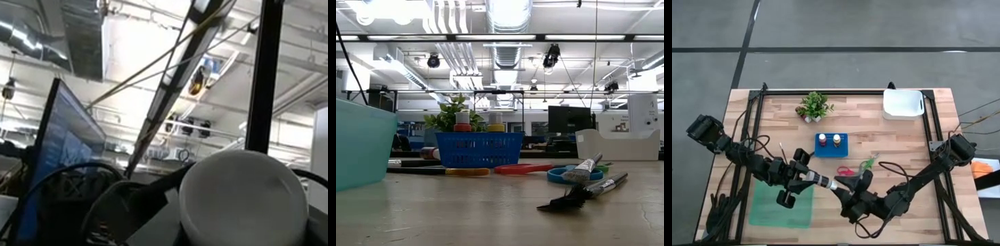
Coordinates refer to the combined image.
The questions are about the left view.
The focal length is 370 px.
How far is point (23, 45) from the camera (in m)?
3.755
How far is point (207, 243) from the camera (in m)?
0.080
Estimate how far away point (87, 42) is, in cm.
339.4
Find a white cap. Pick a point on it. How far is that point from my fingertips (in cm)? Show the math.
Where the fingertips would meet: at (238, 211), depth ≈ 11.0 cm
White cap: at (242, 210), depth ≈ 8.4 cm
Ahead = object depth − fingertip depth = 8.4 − 11.0 = -2.6 cm
Right of the fingertips ≈ -0.1 cm
Down from the fingertips ≈ -0.5 cm
Straight-line distance = √(ahead² + right² + down²) = √((-2.6)² + (-0.1)² + (-0.5)²) = 2.6 cm
